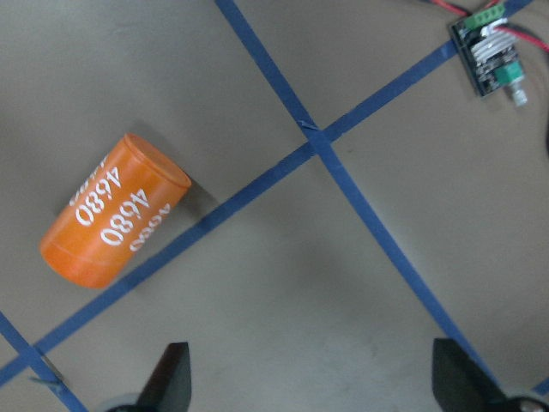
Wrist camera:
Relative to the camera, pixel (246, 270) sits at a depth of 27.6 cm.
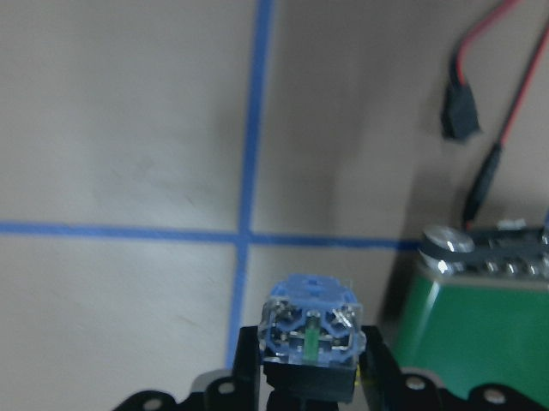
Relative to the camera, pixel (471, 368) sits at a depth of 26.7 cm.
